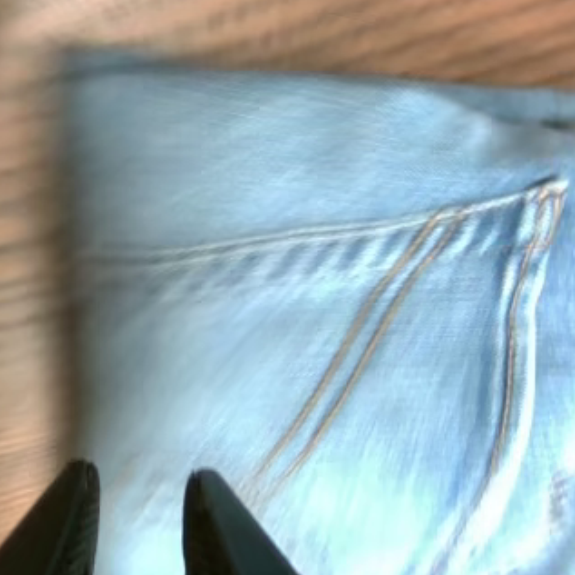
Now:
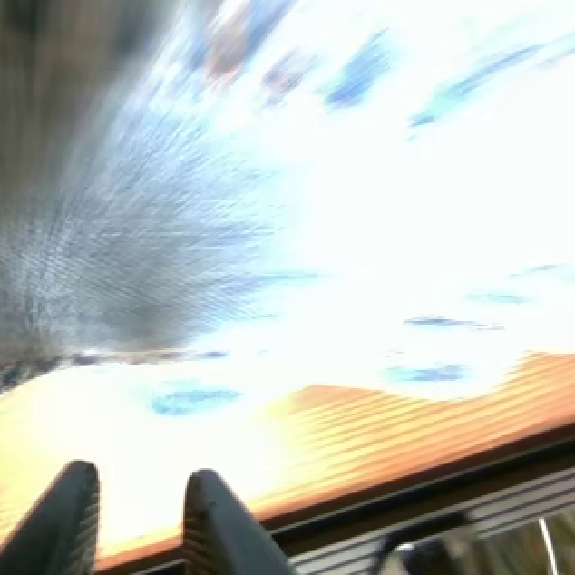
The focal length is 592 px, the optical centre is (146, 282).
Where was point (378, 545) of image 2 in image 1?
out of view
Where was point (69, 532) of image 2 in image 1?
on the gripper
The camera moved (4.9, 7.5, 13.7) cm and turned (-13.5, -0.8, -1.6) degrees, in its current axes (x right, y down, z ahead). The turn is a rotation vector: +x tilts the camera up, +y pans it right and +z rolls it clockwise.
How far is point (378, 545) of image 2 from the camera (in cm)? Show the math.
Match in image 1: out of view, so can't triangulate
Depth by eye ≈ 27.2 cm
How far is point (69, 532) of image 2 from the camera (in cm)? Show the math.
Match in image 1: it moves with the camera, so can't triangulate
Depth by eye ≈ 7.6 cm
